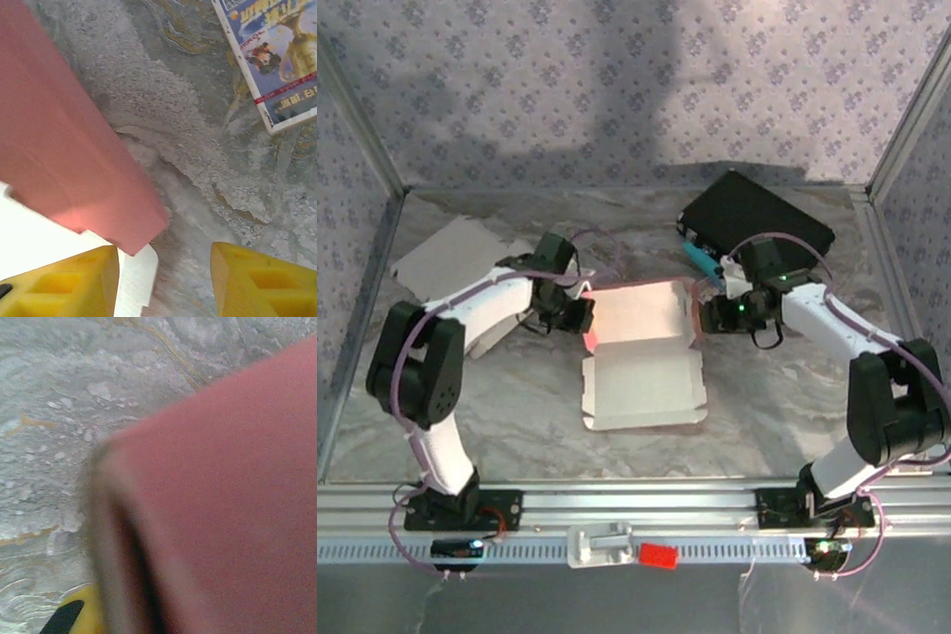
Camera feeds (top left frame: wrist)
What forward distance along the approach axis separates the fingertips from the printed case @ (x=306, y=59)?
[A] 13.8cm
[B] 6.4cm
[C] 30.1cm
[B]
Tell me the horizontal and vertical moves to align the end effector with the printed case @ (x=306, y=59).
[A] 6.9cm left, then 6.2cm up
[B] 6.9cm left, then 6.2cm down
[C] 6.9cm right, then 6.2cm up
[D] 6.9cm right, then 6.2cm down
[C]
